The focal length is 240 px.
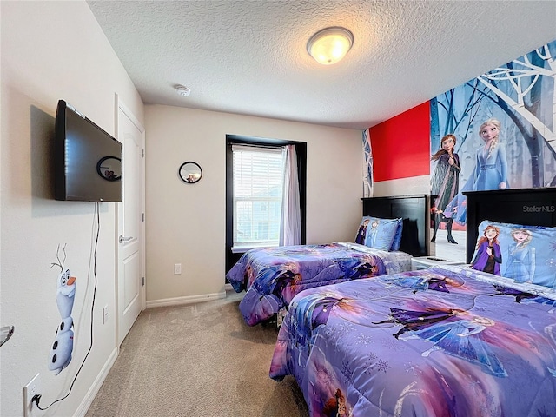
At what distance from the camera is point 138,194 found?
2721 millimetres

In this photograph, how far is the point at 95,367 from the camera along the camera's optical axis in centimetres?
158

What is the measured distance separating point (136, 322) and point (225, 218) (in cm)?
154

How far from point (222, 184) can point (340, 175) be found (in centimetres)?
191

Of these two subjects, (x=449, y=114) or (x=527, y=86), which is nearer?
(x=527, y=86)

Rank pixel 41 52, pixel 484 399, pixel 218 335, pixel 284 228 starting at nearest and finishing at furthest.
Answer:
1. pixel 484 399
2. pixel 41 52
3. pixel 218 335
4. pixel 284 228

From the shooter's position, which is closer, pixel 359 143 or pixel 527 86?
pixel 527 86

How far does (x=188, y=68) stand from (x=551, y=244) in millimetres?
3102

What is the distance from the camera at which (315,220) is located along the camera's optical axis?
3770mm

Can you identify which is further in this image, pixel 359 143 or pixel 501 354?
pixel 359 143

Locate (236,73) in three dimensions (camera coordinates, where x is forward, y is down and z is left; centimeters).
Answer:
(225, -128, 39)

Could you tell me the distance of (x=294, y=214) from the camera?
12.1 feet

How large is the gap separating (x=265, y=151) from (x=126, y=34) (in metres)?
2.24

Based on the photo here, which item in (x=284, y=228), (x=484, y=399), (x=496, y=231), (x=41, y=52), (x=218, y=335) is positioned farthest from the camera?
(x=284, y=228)

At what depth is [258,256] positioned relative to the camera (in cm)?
269

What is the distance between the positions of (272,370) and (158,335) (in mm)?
1357

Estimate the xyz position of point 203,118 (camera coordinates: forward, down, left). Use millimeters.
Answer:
(3145, -1195, 987)

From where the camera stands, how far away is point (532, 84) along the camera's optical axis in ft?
6.34

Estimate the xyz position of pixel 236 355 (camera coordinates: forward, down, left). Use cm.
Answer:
(197, 123, 34)

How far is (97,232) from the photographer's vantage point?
165 centimetres

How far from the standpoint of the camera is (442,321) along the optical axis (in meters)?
1.12

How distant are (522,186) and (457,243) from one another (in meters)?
0.78

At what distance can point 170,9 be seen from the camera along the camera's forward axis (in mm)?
1516
